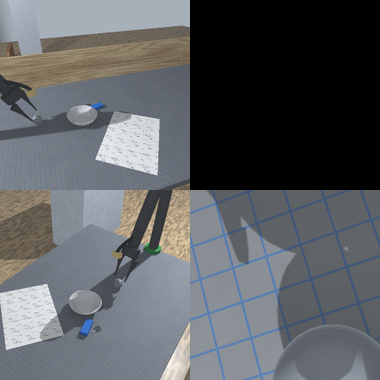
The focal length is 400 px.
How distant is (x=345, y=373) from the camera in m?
0.12

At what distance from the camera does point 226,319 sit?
174mm

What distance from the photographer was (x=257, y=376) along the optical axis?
16.7 centimetres

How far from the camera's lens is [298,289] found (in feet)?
0.55

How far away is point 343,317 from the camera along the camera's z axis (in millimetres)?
162

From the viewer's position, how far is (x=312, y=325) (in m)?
0.16
